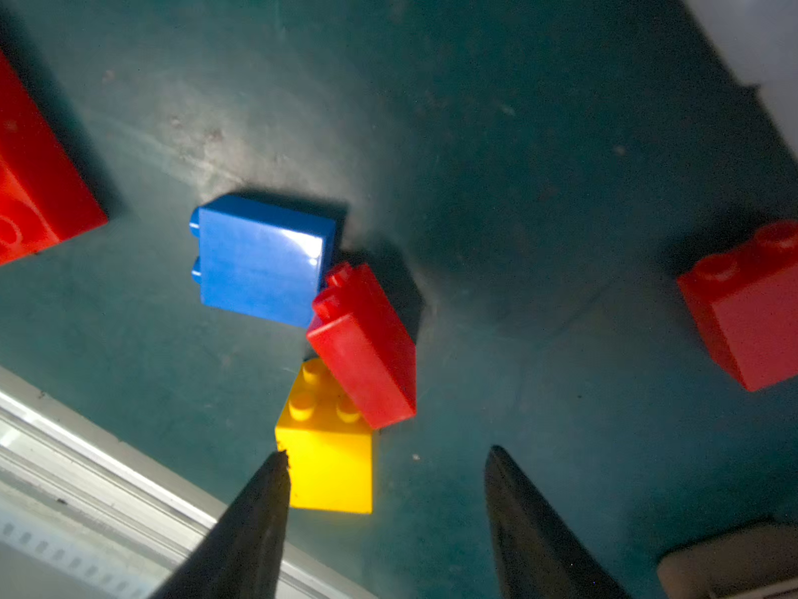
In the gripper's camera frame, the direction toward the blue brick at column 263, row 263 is up.
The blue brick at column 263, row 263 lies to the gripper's left.
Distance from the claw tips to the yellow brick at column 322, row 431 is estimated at 23 millimetres.
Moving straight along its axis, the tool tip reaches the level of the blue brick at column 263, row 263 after 33 millimetres.
